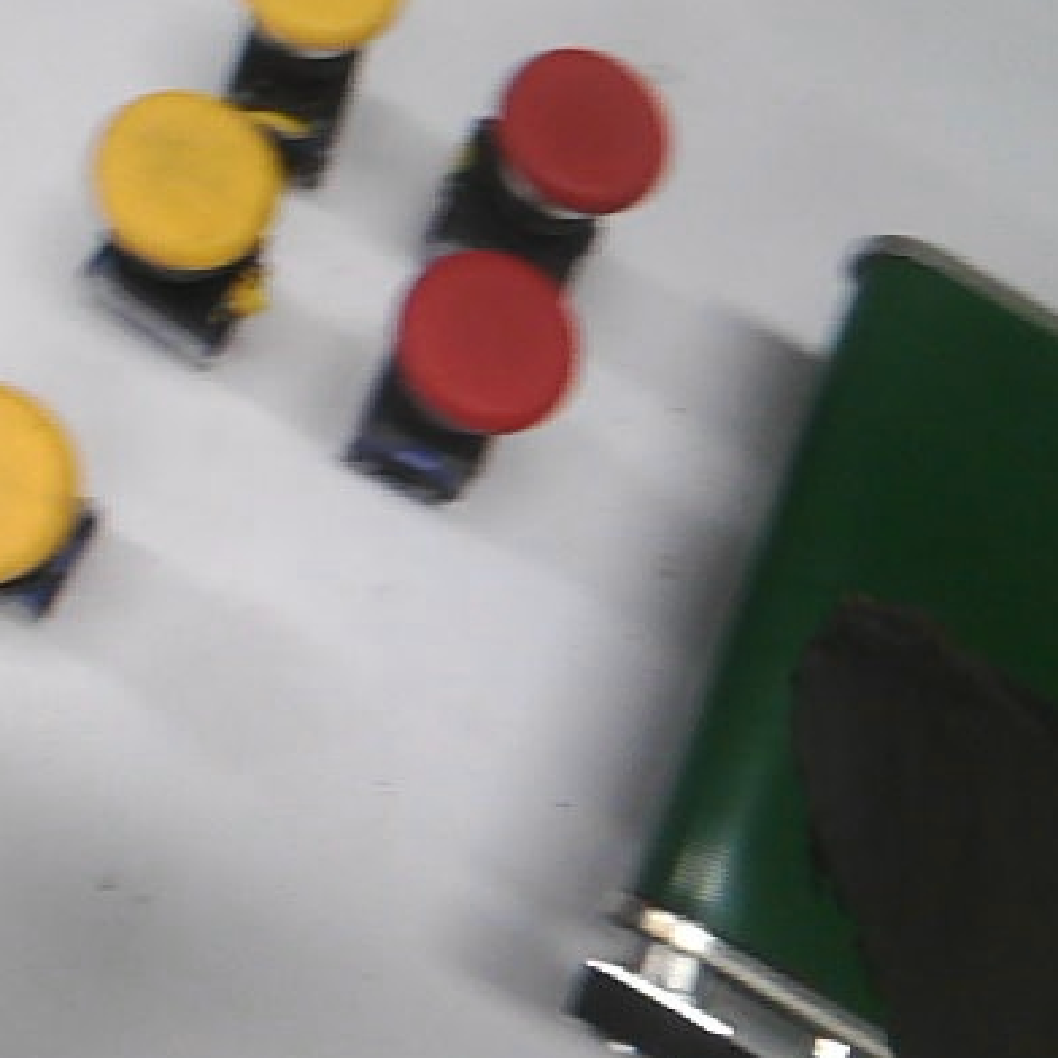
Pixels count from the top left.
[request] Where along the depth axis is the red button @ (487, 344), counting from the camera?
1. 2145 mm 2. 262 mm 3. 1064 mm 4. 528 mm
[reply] 2
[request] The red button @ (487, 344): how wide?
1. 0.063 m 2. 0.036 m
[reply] 2
